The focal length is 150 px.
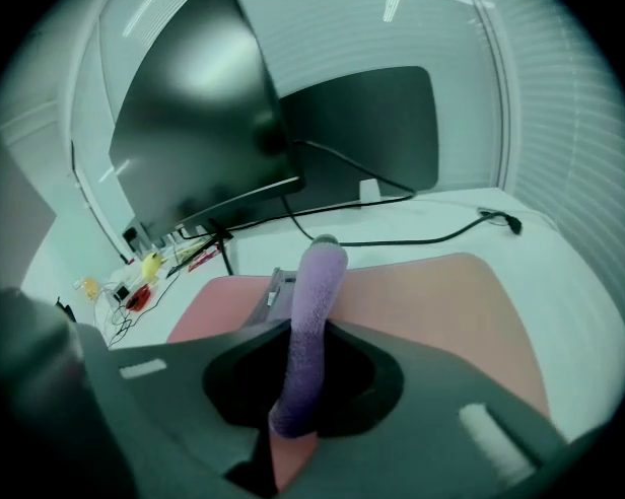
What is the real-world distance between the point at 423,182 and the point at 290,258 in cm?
31.7

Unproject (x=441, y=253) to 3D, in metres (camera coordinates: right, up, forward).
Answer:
(0.177, -0.006, 0.175)

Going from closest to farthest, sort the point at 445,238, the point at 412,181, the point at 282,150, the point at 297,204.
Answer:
the point at 282,150, the point at 445,238, the point at 412,181, the point at 297,204

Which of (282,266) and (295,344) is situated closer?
(295,344)

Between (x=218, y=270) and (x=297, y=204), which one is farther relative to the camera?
(x=297, y=204)

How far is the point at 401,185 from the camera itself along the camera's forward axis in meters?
0.286

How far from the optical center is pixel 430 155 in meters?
0.232

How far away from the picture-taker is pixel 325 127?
24.8 cm

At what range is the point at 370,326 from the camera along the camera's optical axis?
0.138 metres

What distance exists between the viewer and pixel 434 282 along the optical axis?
0.485 feet

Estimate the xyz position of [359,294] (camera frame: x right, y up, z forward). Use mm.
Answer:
(55, -52, 171)

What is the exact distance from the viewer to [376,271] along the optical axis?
0.190 metres

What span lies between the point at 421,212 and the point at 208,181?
385mm

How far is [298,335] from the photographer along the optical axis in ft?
0.311

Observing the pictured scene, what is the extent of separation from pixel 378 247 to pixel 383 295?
8.7cm

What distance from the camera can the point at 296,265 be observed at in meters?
0.253

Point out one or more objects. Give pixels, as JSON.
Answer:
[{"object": "cloth", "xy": [279, 295]}]

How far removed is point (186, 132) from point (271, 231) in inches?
10.97
